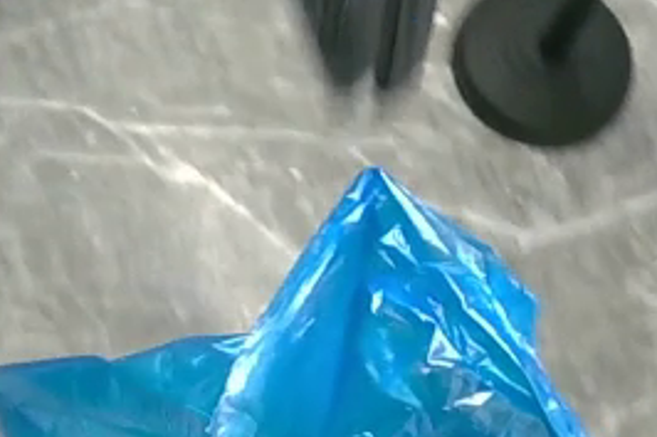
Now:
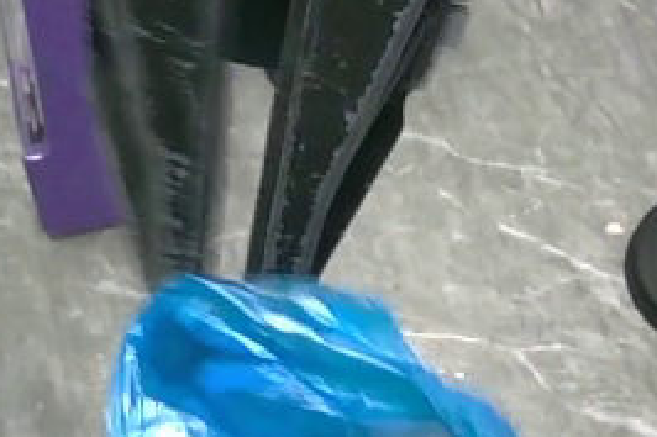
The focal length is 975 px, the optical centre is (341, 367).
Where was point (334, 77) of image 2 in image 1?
moved
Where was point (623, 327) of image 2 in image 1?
[452, 119]
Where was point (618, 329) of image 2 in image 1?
[447, 122]
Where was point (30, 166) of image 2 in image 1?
out of view
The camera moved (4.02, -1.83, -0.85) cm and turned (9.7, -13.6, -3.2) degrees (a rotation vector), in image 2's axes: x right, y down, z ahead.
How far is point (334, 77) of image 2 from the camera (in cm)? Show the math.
Match in image 1: it moved, so can't triangulate
Depth by eye ≈ 12.1 cm
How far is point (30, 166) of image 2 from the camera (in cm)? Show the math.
Match in image 1: out of view, so can't triangulate
Depth by eye ≈ 55.5 cm
